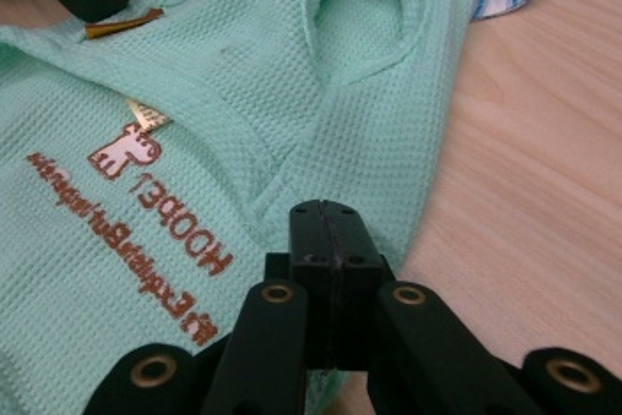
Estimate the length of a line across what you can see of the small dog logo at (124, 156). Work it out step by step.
Physical size ≈ 2.1 cm
Opposite edges: (105, 174), (147, 136)
Size in the image = √((147 - 105)² + (174 - 136)²) = 57 px
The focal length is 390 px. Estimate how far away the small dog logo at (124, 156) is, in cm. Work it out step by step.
Distance = focal length · physical size / size in the image = 390 · 2.1 / 57 = 14.4 cm
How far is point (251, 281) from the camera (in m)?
0.100
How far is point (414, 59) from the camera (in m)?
0.129
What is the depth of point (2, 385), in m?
0.111
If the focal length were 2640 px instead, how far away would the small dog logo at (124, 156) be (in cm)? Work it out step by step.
Distance = focal length · physical size / size in the image = 2640 · 2.1 / 57 = 97.3 cm
